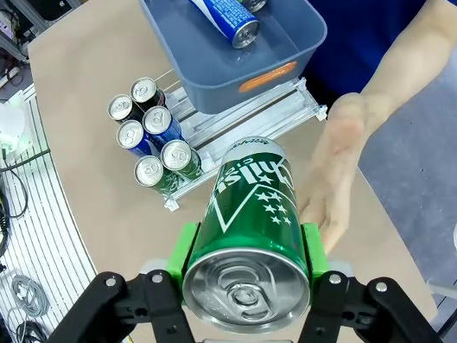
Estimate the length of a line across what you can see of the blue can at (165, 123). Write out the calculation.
Real size ≈ 5.3 cm
Endpoints: (148, 133), (175, 119)
Apparent size = sqrt((175 - 148)^2 + (133 - 119)^2) = 30 px
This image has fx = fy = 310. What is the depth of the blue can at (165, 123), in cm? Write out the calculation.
Depth = focal length * real size / apparent size = 310 * 5.3 / 30 = 54.8 cm
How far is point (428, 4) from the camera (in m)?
0.362
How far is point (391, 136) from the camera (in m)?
1.537
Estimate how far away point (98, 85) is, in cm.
71.2
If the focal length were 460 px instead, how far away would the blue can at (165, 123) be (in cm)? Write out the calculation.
Depth = focal length * real size / apparent size = 460 * 5.3 / 30 = 81.3 cm
